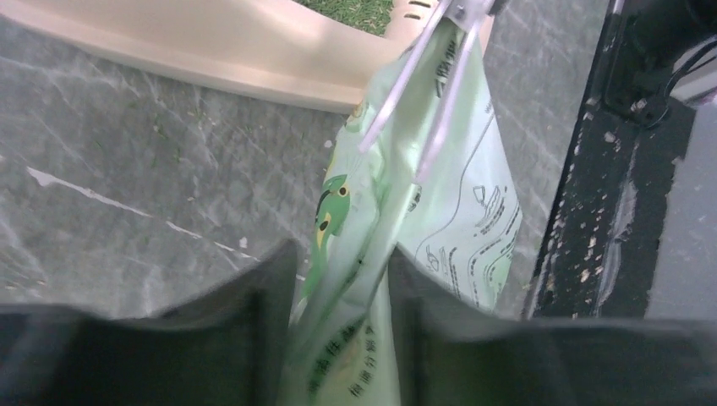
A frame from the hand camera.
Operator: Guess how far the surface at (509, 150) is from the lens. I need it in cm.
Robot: 35.6
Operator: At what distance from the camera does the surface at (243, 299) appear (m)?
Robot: 0.086
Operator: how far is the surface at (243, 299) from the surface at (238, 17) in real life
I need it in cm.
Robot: 17.5
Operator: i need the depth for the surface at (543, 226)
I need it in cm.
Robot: 35.0
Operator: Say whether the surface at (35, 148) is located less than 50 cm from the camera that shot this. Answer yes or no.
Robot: yes
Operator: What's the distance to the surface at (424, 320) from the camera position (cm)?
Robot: 7.3
